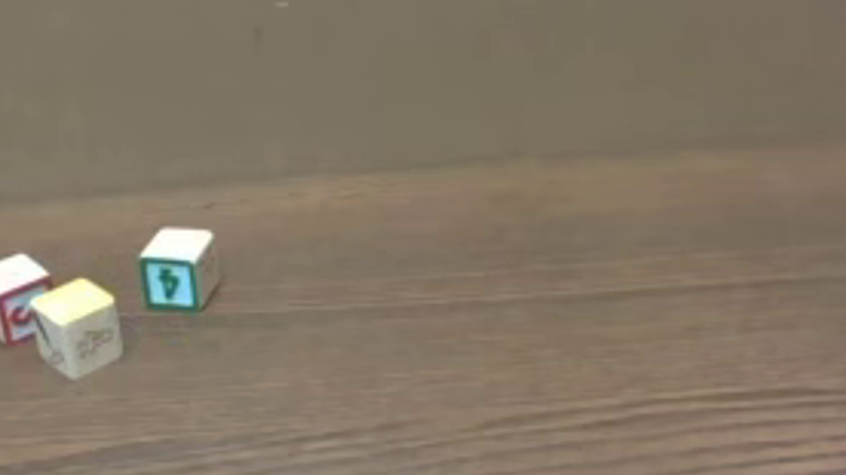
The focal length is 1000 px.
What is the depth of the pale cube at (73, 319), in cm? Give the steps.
True size: about 3.9 cm
Edges: (58, 288), (96, 365)
Size in pixels = sqrt((96 - 58)^2 + (365 - 288)^2) = 86 px
Depth = focal length * true size / size in pixels = 1000 * 3.9 / 86 = 45.3 cm
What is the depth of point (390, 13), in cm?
59.6
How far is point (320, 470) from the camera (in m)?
0.386
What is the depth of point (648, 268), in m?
0.502
